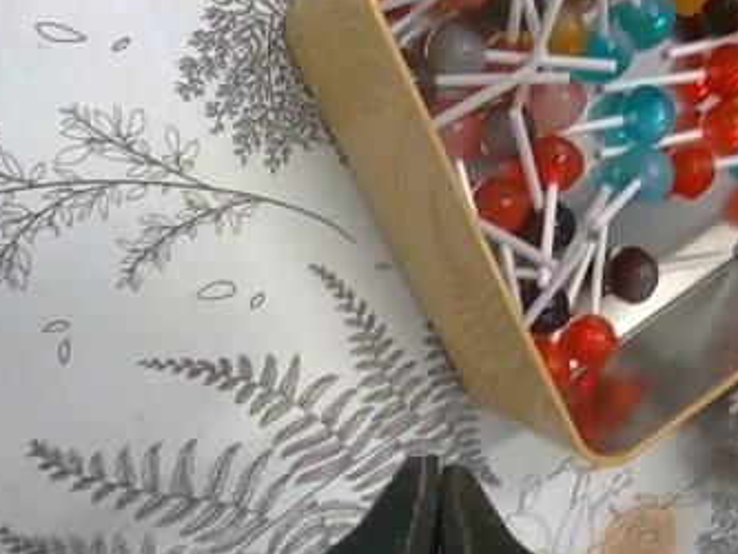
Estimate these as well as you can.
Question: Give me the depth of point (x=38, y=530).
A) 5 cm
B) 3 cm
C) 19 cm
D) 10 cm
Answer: C

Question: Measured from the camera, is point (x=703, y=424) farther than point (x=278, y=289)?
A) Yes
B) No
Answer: A

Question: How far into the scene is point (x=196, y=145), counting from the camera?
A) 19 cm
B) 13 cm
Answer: A

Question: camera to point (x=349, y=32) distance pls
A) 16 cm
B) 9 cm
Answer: A

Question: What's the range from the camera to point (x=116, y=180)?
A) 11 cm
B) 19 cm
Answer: B

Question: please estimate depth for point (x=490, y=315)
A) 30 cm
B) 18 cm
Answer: B

